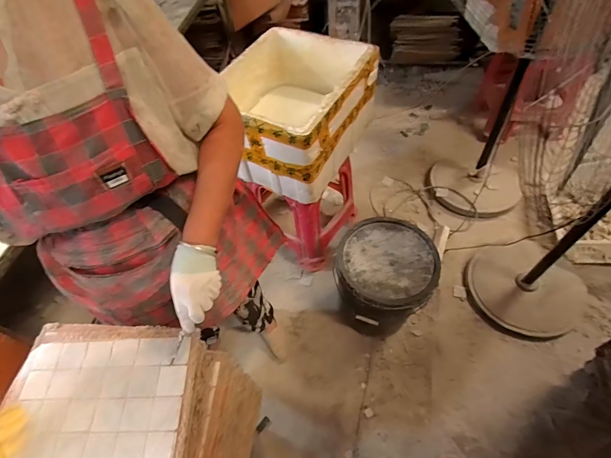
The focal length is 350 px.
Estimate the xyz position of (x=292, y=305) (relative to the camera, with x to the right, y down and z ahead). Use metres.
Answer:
(-0.060, 0.335, 1.546)

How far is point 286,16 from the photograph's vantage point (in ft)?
7.297

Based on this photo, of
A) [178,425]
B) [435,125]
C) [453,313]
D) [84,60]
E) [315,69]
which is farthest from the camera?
[435,125]

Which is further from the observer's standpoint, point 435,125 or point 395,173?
point 435,125

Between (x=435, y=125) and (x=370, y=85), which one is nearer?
(x=370, y=85)

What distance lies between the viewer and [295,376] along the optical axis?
1.312m

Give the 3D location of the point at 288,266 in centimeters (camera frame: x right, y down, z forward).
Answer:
(-8.4, 16.7, 161.0)

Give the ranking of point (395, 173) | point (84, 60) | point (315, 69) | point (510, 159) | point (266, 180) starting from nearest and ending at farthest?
point (84, 60) < point (266, 180) < point (315, 69) < point (510, 159) < point (395, 173)

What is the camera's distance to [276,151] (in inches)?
39.56

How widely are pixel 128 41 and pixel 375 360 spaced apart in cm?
129.3

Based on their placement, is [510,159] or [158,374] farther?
[510,159]

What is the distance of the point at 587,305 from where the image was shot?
1.424 metres

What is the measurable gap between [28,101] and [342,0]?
2100 millimetres

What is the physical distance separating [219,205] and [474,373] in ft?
3.833

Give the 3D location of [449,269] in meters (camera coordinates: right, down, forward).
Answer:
(0.605, 0.171, 1.544)

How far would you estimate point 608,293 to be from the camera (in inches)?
56.80

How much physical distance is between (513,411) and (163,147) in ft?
4.579

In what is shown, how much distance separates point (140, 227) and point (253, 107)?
0.821 m

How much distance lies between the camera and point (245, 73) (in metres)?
1.168

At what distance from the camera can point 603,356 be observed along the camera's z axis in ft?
3.586

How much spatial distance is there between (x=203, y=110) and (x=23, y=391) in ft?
1.952

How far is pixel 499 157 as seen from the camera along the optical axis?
5.298 ft

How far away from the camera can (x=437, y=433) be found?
1241 mm
